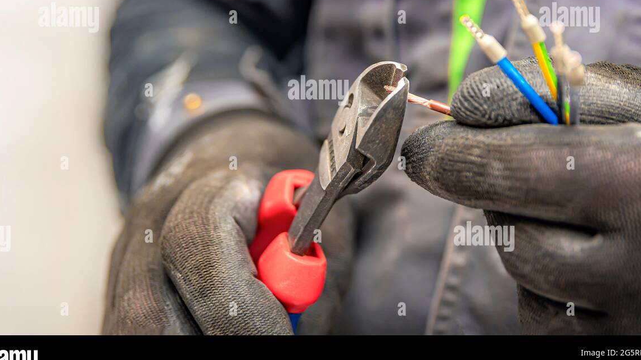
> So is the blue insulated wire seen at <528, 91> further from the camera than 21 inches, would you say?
No.
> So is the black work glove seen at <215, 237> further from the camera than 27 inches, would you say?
No.
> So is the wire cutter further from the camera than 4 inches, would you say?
Yes.
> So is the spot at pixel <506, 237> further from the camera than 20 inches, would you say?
No.
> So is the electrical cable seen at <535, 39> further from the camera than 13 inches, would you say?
No.
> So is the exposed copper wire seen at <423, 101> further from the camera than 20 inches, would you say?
No.
